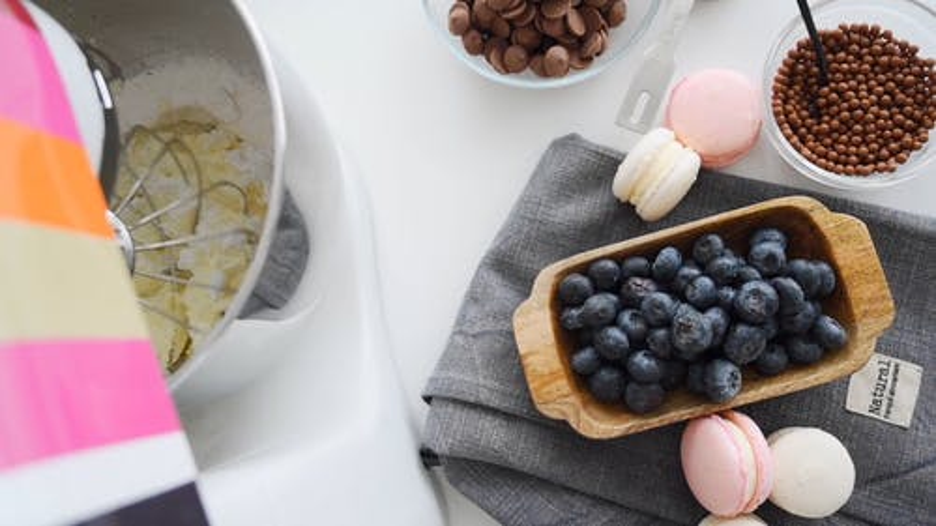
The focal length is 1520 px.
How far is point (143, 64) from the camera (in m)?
0.657
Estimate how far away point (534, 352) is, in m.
0.668
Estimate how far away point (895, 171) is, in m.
0.729
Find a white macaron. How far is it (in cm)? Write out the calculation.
Position in the image: (656, 175)
Endpoints: (635, 206), (678, 141)
Span in pixels = √((678 − 635)² + (206 − 141)²) = 78 px
True span ≈ 3.7 cm
Distance from the camera = focal length × true span / span in pixels = 1520 × 3.7 / 78 = 72.1 cm
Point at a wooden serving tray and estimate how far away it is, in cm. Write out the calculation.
Position in the image: (734, 227)
Endpoints: (525, 369), (877, 264)
Span in pixels = √((877 − 525)² + (369 − 264)²) = 367 px
True span ≈ 16.1 cm
Distance from the camera = focal length × true span / span in pixels = 1520 × 16.1 / 367 = 66.7 cm
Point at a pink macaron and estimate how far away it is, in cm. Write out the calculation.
Position in the image: (727, 463)
Endpoints: (708, 416), (745, 511)
Span in pixels = √((745 − 708)² + (511 − 416)²) = 102 px
True span ≈ 4.5 cm
Distance from the camera = focal length × true span / span in pixels = 1520 × 4.5 / 102 = 67.1 cm
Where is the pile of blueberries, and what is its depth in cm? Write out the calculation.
Position in the image: (697, 319)
Endpoints: (573, 337), (832, 289)
Span in pixels = √((832 − 573)² + (337 − 289)²) = 263 px
True span ≈ 11.6 cm
Distance from the camera = focal length × true span / span in pixels = 1520 × 11.6 / 263 = 67.0 cm
